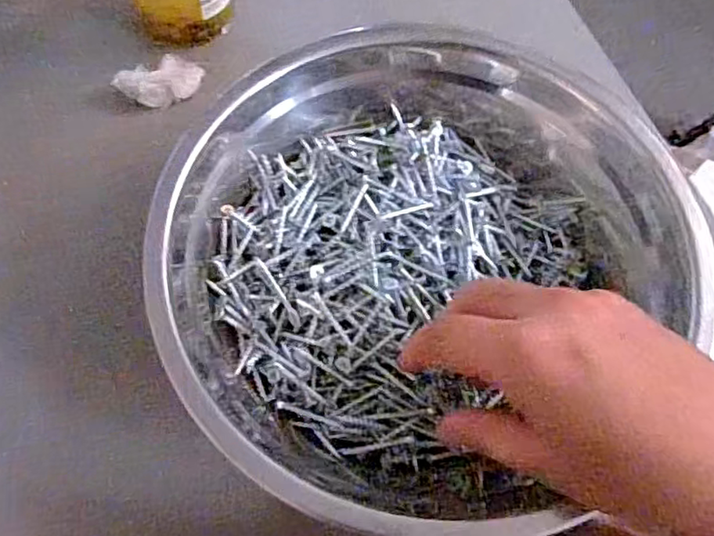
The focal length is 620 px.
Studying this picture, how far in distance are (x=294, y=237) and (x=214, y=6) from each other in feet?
0.573

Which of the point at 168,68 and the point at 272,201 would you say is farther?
the point at 168,68

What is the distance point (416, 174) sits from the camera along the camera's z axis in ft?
1.082

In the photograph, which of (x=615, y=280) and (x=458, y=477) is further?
(x=615, y=280)

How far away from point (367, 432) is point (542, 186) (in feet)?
0.564

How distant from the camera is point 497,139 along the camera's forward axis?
371 mm

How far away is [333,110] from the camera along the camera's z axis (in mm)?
368

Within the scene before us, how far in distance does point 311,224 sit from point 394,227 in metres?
0.043

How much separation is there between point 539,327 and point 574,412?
0.031m

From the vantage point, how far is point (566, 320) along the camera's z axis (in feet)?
0.745

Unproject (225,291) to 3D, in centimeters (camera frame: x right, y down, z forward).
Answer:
(-6.6, 1.2, 30.5)

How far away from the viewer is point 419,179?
1.081 ft

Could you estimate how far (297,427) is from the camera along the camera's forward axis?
0.972 feet

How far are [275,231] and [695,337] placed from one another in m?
0.195

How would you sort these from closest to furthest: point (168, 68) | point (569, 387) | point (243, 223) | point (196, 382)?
1. point (569, 387)
2. point (196, 382)
3. point (243, 223)
4. point (168, 68)

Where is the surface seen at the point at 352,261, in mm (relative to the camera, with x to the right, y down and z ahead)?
(-2, -3, 310)

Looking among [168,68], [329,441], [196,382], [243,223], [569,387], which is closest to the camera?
[569,387]

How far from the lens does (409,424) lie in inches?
11.53

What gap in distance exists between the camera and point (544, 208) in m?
0.353

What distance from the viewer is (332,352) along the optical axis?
0.295 metres

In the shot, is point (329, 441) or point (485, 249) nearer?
point (329, 441)

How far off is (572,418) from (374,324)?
4.06 inches

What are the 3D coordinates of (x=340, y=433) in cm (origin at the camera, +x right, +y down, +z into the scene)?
(-0.8, 7.8, 29.2)
